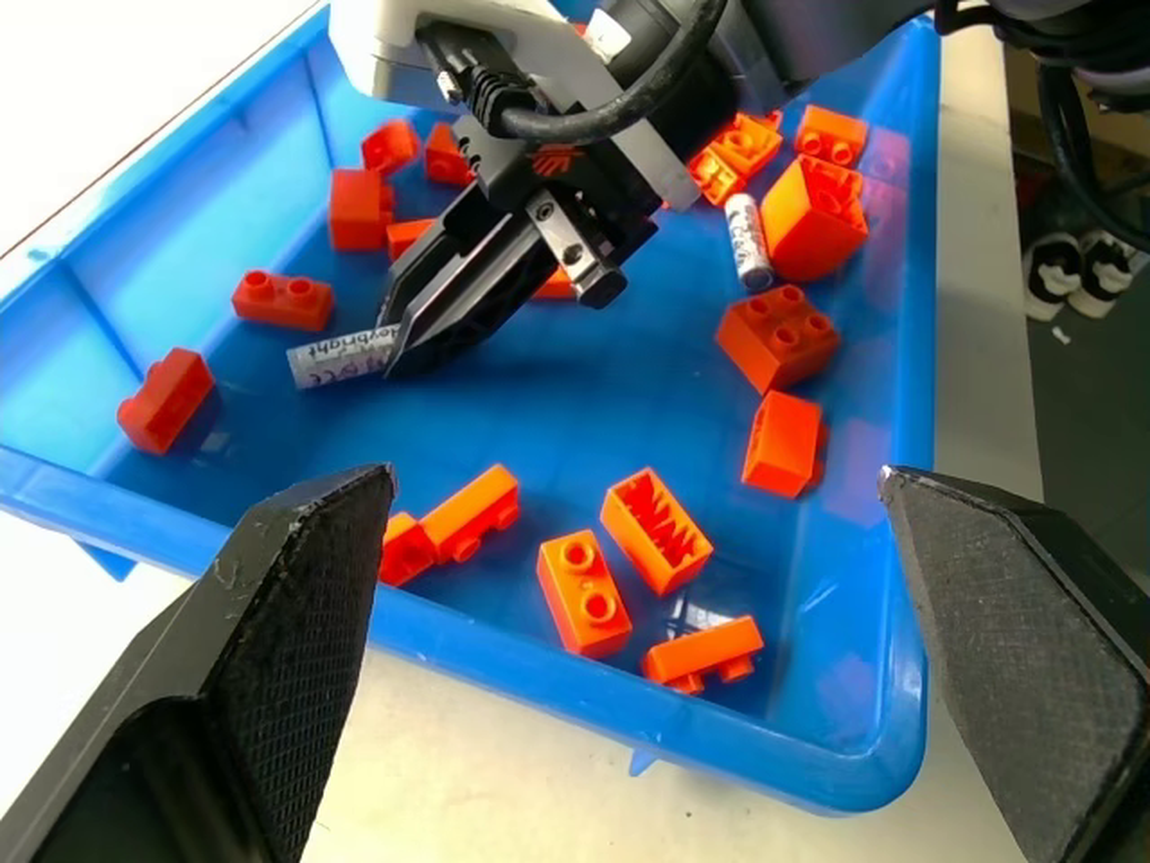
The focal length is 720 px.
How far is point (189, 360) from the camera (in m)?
0.207
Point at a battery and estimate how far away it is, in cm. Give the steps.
Location: (356, 355)
Edge pixels: (291, 369), (393, 347)
Apparent size = √((393 − 291)² + (369 − 347)²) = 104 px
Actual size ≈ 3.1 cm
Distance from the camera = focal length × actual size / apparent size = 720 × 3.1 / 104 = 21.5 cm
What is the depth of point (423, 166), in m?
0.292
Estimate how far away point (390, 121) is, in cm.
27.9
